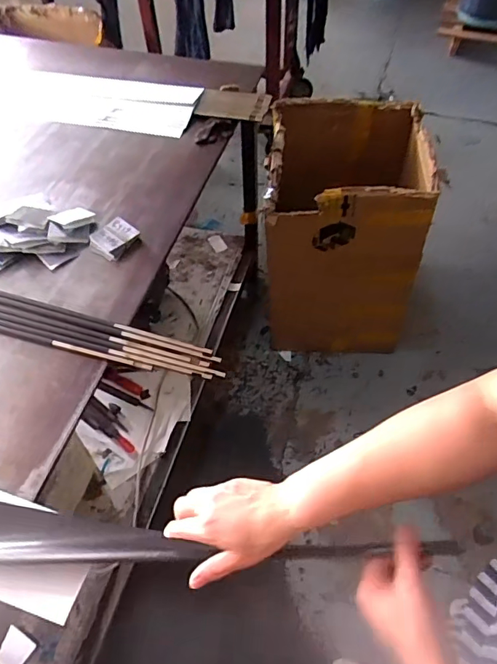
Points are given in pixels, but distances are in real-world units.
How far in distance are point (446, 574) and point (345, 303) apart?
0.794m

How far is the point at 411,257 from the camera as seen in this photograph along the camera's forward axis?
4.426ft

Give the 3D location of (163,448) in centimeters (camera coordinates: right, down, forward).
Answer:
(-22.8, 31.3, 131.0)

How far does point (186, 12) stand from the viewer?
2192 mm

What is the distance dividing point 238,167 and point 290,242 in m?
1.184

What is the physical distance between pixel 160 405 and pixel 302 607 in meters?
0.642

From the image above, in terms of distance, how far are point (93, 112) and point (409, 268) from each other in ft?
3.049

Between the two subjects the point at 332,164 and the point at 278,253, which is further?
the point at 332,164

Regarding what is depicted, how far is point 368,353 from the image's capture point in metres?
1.703

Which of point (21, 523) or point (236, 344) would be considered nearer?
point (21, 523)

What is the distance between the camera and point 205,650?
117.3cm

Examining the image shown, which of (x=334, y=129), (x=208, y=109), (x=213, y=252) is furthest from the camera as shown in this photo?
(x=213, y=252)

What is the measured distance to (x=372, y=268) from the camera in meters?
1.379

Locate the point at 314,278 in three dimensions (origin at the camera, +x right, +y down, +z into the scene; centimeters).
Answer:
(19.1, -15.5, 141.6)

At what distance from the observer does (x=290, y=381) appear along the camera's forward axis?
1646 mm

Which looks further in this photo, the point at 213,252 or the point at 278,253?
the point at 213,252

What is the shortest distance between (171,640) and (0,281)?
92.8cm

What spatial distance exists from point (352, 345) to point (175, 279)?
2.141 feet

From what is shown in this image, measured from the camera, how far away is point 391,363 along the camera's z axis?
168.7 centimetres

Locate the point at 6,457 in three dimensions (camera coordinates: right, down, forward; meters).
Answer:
(-0.329, 0.171, 0.661)

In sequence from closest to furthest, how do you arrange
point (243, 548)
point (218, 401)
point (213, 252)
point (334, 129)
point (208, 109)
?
point (243, 548) < point (208, 109) < point (334, 129) < point (218, 401) < point (213, 252)

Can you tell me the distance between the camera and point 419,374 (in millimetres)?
1662

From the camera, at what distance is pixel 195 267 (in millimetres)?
1697
